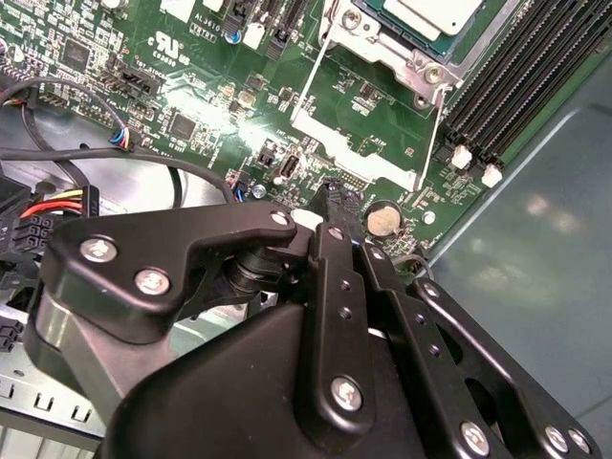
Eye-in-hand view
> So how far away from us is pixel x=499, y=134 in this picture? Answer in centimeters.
19.7
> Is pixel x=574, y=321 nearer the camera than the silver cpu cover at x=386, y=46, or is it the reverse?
pixel x=574, y=321
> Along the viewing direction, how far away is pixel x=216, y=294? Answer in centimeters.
10.6
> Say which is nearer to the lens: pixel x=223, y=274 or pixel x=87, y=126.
pixel x=223, y=274
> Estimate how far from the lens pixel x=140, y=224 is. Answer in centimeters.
8.2
